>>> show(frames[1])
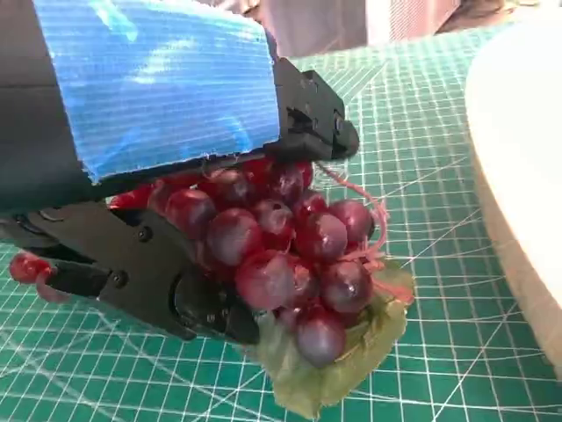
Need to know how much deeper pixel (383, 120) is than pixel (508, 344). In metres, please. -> 0.119 m
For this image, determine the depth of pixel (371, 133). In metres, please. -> 0.228 m
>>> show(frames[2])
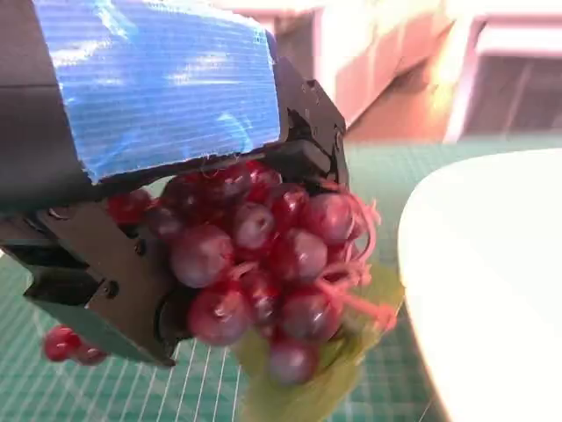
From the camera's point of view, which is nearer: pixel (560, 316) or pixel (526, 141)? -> pixel (560, 316)
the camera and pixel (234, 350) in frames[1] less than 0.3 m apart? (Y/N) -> Y
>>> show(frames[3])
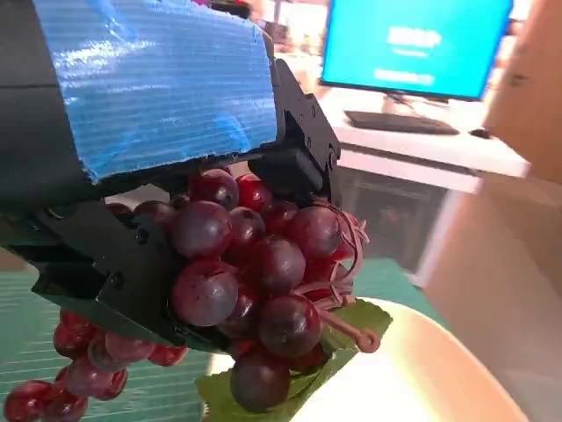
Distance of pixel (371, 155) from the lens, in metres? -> 1.173 m
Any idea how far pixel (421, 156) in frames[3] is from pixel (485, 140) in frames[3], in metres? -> 0.347 m
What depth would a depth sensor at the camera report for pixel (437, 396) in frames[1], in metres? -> 0.110 m
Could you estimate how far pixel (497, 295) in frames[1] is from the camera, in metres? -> 0.129 m
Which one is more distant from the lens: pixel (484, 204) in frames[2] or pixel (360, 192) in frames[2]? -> pixel (360, 192) in frames[2]
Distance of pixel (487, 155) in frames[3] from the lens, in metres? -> 1.107 m
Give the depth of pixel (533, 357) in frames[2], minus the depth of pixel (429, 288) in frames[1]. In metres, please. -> 0.044 m
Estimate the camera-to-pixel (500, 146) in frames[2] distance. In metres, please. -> 0.387 m
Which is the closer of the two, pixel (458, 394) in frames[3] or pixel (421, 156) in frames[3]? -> pixel (458, 394) in frames[3]
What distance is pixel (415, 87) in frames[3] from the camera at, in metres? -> 1.223 m
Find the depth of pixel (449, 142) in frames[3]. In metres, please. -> 1.178 m
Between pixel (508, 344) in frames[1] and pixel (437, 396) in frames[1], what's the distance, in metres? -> 0.032 m
